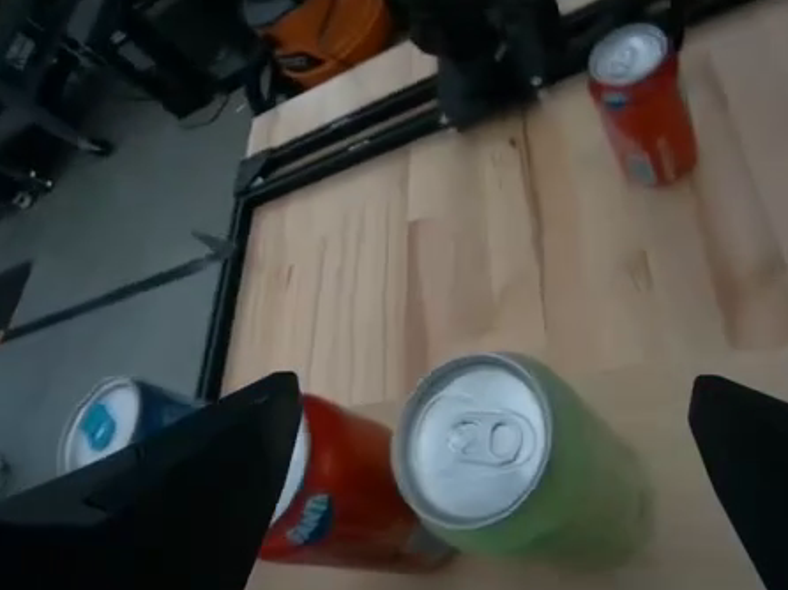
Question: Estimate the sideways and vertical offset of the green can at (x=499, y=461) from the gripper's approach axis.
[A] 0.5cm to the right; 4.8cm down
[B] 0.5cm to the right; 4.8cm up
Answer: A

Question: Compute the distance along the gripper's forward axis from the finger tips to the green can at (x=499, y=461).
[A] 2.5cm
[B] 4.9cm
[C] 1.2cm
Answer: B

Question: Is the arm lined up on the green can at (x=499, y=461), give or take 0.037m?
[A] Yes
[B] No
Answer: B

